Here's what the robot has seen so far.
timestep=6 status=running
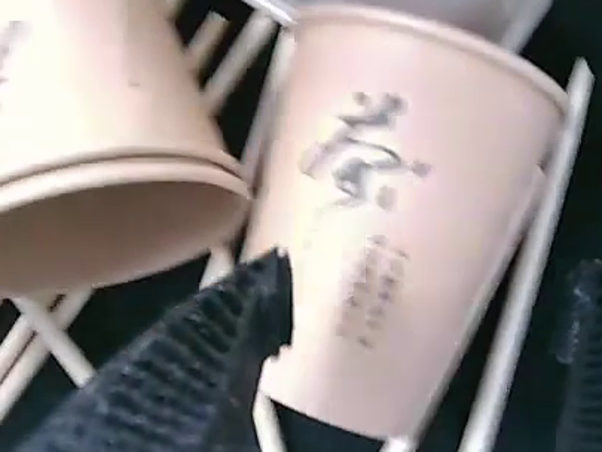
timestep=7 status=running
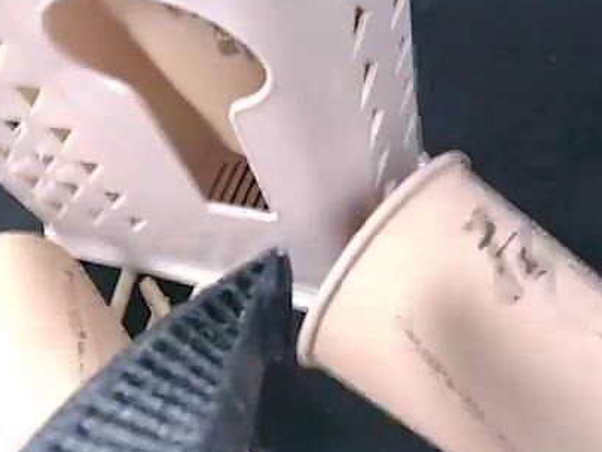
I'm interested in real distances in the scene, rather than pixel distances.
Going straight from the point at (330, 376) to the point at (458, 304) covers 10.1 centimetres.
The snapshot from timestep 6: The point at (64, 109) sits 14.2 centimetres from the camera.
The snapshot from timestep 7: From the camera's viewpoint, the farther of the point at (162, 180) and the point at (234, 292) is the point at (162, 180).
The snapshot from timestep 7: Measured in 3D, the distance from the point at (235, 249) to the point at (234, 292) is 8.9 centimetres.
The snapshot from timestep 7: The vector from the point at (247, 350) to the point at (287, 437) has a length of 12.0 centimetres.
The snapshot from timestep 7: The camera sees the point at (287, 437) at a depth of 22.3 centimetres.
